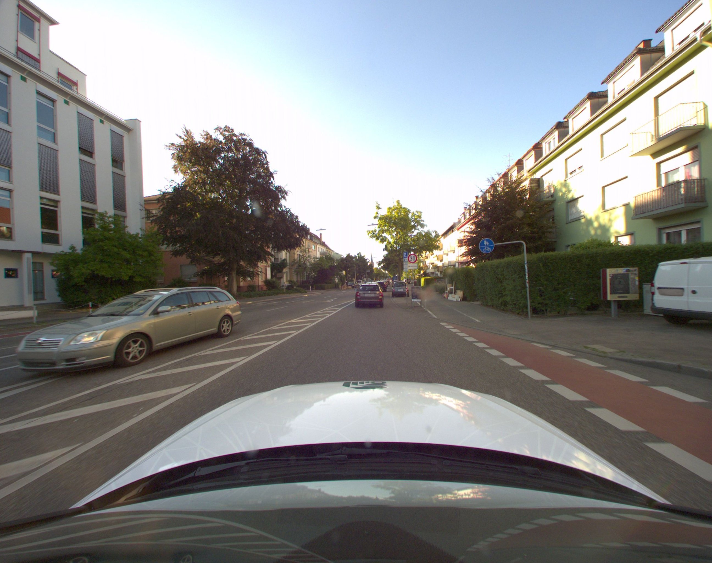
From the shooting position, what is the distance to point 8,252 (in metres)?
17.6

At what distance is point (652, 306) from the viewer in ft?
24.5

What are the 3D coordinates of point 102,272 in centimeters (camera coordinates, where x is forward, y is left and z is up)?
(1719, 1665, 49)

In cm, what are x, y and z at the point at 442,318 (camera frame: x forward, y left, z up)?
(1146, -352, -162)

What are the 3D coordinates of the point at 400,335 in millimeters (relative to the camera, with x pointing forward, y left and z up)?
(7727, -1138, -1583)

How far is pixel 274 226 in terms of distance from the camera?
25854 millimetres

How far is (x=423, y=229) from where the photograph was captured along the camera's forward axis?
31335mm

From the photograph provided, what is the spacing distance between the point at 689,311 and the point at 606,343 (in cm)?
250

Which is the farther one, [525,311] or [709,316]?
[525,311]

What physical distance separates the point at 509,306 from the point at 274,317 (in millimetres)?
10828

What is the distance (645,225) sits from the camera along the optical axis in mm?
12914

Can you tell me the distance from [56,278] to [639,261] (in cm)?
3483

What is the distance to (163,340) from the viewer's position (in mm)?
5803

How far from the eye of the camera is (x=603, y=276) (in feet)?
28.9

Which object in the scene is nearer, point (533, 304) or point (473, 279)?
point (533, 304)

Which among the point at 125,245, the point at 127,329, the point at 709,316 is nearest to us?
the point at 127,329

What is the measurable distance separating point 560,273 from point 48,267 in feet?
105

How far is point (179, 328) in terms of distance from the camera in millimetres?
6204

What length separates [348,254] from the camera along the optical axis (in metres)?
59.1

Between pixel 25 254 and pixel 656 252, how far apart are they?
33643mm

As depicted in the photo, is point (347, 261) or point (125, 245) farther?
point (347, 261)

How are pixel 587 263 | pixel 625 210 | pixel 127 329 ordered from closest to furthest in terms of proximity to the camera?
pixel 127 329
pixel 587 263
pixel 625 210

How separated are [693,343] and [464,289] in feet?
42.2
